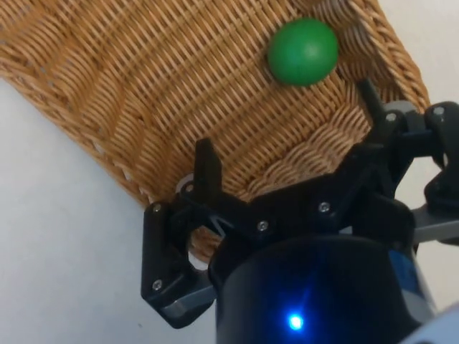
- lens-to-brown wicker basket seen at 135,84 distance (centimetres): 30.6
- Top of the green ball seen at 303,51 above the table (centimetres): 4.0
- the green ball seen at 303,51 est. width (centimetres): 4.5
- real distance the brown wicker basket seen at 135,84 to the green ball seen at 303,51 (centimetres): 11.7
